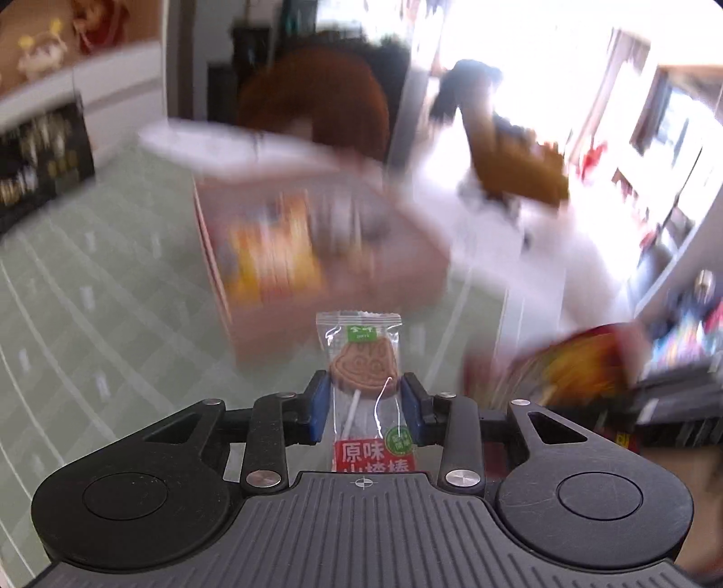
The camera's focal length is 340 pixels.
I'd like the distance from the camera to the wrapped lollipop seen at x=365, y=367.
16.0 centimeters.
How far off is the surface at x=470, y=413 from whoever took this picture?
9.0 centimeters.
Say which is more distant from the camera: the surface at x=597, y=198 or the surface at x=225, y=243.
The surface at x=597, y=198.
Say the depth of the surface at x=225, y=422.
8.7 centimeters.
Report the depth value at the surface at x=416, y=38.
156.6 centimeters.
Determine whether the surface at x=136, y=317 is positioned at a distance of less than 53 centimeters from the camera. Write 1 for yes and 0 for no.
1
